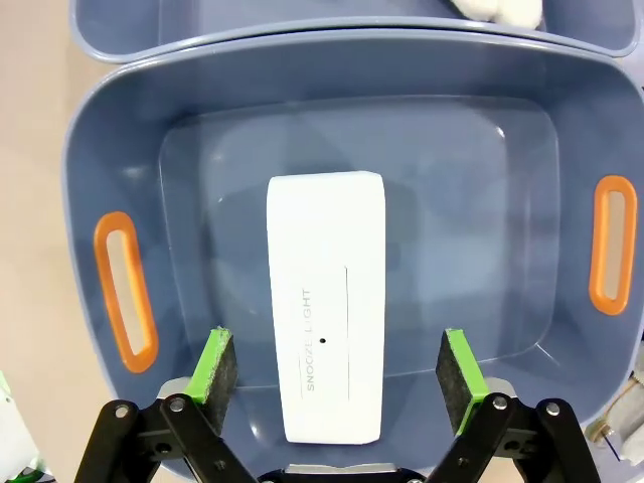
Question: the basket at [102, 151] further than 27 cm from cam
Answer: No

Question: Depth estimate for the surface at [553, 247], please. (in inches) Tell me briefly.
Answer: In this image, the depth of the surface at [553, 247] is roughly 8.8 in.

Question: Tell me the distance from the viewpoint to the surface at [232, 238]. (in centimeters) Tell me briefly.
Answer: Along the camera's viewing axis, the surface at [232, 238] is 22.1 cm out.

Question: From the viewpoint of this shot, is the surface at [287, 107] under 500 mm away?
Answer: Yes

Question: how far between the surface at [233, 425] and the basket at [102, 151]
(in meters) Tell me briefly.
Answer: Measured in 3D, the distance from the surface at [233, 425] to the basket at [102, 151] is 0.171 m.

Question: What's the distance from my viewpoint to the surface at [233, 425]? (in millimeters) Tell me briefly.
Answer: The surface at [233, 425] has a depth from the camera of 201 mm.

